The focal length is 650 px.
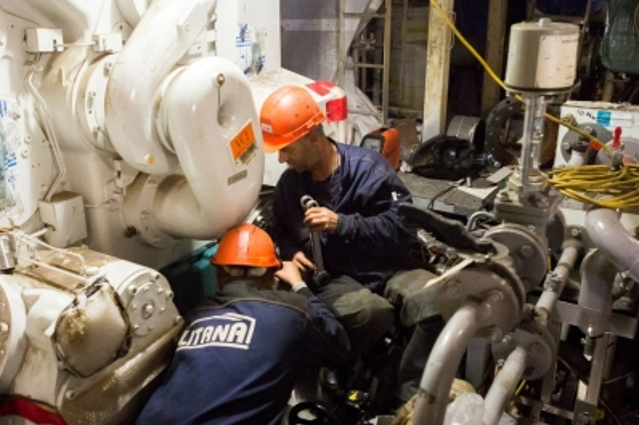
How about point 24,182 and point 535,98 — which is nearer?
point 535,98

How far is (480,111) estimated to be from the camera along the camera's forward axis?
685 centimetres

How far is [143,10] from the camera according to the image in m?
2.91

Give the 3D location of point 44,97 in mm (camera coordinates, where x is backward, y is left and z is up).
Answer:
(-2761, 1208, 507)

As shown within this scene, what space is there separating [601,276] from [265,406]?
1172 millimetres

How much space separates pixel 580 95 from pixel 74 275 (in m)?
5.32

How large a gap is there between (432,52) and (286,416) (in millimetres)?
3405

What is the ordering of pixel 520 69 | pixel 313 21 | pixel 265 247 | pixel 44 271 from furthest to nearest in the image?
1. pixel 313 21
2. pixel 265 247
3. pixel 44 271
4. pixel 520 69

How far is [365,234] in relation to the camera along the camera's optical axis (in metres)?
3.19

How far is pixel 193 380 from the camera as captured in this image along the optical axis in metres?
2.24

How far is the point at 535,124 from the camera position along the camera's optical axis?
6.62ft

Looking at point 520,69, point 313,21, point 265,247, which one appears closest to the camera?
point 520,69

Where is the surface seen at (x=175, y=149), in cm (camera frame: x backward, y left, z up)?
(-268, 60, 26)

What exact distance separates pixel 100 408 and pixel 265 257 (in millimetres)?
977

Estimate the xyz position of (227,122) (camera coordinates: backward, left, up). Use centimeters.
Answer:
(-277, 40, 39)

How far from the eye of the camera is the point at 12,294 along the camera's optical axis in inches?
88.3

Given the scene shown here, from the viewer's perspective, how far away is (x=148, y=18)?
2.65m

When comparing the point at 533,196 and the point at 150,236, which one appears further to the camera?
the point at 150,236

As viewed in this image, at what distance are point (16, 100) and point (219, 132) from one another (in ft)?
2.91

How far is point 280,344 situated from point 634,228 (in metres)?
1.49

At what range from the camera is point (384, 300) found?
3.04 meters

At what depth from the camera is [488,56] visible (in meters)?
6.32

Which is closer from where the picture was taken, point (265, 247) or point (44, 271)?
point (44, 271)
